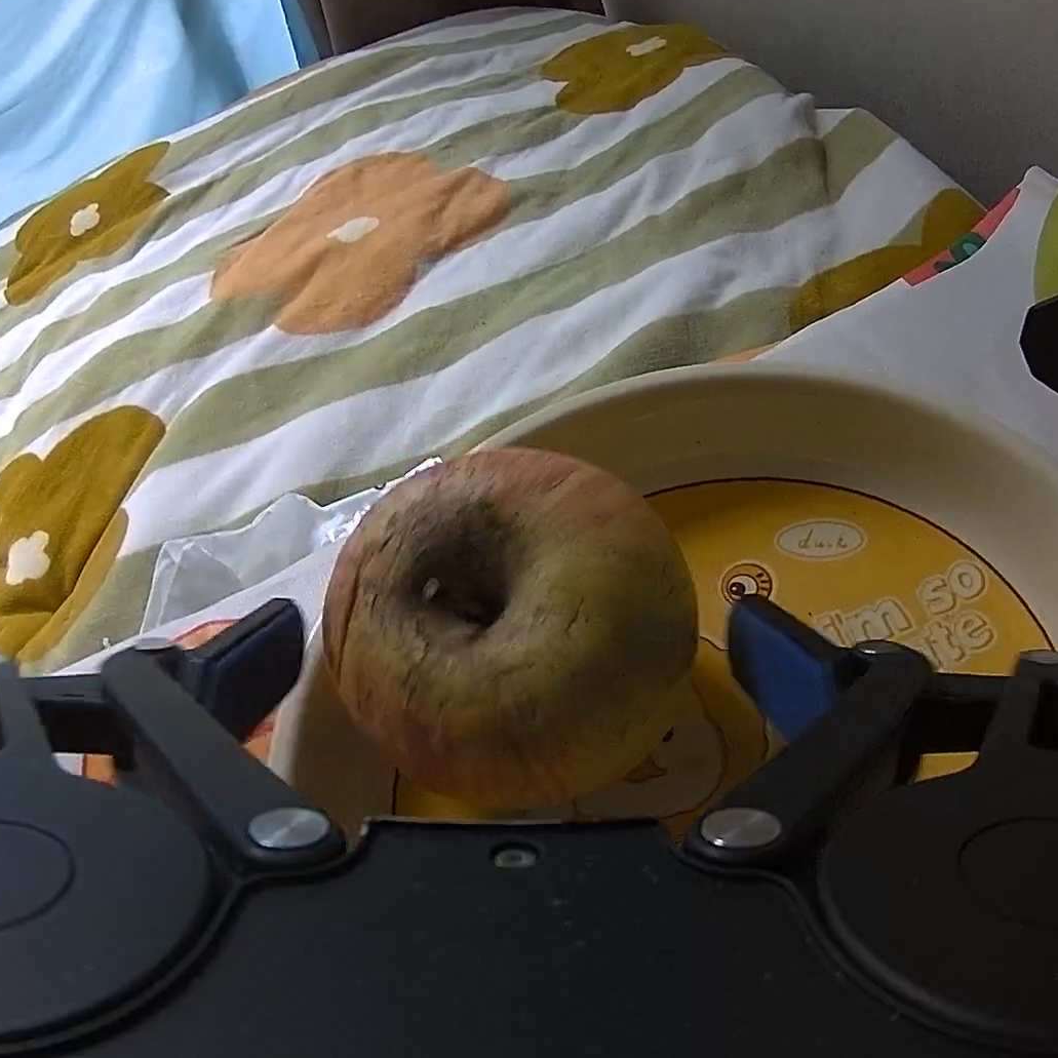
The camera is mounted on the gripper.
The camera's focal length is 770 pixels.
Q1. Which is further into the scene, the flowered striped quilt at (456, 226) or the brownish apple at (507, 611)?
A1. The flowered striped quilt.

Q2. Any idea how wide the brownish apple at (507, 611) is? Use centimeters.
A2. 6.8 cm.

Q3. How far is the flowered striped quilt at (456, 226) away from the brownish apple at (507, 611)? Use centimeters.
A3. 59.1 cm.

